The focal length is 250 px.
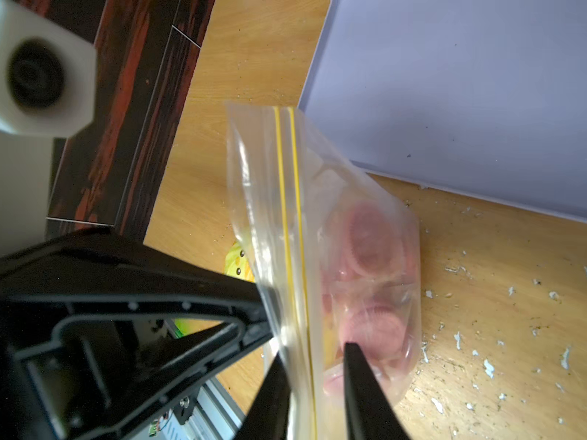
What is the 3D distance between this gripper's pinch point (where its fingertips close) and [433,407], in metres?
0.170

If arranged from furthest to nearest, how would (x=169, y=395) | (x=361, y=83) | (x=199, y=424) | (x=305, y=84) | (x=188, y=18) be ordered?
(x=188, y=18), (x=199, y=424), (x=305, y=84), (x=361, y=83), (x=169, y=395)

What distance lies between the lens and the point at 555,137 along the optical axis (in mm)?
165

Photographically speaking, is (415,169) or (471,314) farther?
(415,169)

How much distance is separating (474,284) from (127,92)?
2.340 ft

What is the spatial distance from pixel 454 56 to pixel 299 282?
0.848 feet

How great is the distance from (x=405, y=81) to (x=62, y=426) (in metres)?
0.315

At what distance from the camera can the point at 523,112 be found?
0.180 m

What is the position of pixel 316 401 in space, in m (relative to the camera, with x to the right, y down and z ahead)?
(0.008, 0.055, 0.080)

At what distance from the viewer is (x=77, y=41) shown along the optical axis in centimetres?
8.7

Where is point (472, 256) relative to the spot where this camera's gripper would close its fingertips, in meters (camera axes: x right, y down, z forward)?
(0.138, -0.022, 0.094)

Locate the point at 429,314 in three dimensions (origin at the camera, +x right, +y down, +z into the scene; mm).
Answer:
(117, 75, 203)

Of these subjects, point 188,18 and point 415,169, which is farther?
point 188,18

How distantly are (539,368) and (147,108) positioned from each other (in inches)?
29.86

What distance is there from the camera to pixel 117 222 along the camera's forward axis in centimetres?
63.0

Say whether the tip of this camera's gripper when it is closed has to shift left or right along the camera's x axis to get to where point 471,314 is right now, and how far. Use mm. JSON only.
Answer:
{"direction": "right", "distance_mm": 133}

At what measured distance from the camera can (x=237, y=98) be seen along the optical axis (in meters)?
0.447

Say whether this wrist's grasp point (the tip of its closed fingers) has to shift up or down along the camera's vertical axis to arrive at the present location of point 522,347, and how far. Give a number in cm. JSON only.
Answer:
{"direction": "down", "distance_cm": 3.4}

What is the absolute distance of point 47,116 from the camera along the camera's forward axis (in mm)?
84

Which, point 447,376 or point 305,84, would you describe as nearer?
point 447,376

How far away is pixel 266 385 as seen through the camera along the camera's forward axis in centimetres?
7.3

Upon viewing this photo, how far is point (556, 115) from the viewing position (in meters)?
0.167

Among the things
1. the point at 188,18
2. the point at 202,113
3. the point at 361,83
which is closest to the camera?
the point at 361,83

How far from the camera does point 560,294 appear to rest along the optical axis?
154mm

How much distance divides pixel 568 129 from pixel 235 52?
19.55 inches

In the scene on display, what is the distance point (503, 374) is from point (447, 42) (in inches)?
10.64

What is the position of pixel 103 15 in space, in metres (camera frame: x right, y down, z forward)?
(-0.374, -0.379, 0.514)
